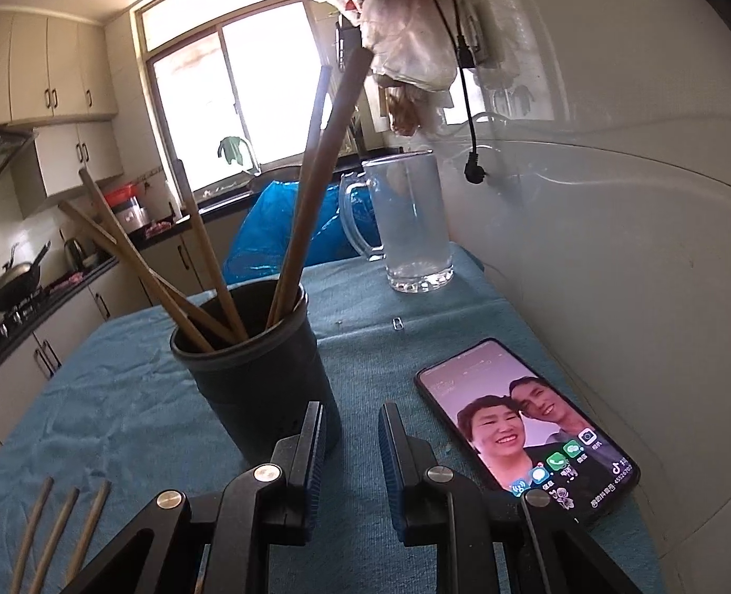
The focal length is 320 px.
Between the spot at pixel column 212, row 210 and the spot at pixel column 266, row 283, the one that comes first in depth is the spot at pixel column 266, row 283.
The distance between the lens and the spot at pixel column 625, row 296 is 0.24 metres.
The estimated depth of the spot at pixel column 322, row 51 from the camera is 1.51 metres.
